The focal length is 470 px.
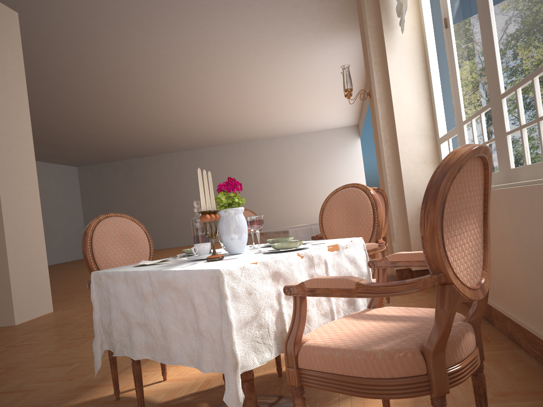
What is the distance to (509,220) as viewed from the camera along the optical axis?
2.28m

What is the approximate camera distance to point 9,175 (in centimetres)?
516

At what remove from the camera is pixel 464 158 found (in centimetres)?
115

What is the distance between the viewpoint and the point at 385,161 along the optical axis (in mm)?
4610

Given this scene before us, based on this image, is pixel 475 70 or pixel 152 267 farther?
pixel 475 70

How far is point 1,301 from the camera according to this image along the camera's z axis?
4.98m

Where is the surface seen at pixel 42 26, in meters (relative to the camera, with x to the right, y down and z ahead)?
(-3.37, -2.69, 6.92)

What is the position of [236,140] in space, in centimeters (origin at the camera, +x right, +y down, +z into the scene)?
(-140, -277, 1897)

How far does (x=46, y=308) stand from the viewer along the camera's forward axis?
5.49 m

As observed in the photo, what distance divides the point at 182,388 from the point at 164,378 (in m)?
0.19

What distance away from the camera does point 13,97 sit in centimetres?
539

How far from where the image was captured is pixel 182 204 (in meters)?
19.9

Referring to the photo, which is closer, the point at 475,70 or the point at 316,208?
the point at 475,70

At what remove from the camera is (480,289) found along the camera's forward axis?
4.11 ft

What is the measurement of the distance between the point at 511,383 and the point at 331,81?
10768mm

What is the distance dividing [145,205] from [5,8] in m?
15.1

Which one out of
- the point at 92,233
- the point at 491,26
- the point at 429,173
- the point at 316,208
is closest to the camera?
the point at 92,233

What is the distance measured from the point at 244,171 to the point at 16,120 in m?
14.2

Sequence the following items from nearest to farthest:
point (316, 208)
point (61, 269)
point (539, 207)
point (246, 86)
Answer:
point (539, 207) → point (246, 86) → point (61, 269) → point (316, 208)

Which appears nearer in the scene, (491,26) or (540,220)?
(540,220)

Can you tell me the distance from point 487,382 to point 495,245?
83 centimetres

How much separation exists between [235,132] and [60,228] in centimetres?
814

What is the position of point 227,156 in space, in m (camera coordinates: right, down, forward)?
(-1.85, -2.22, 19.63)
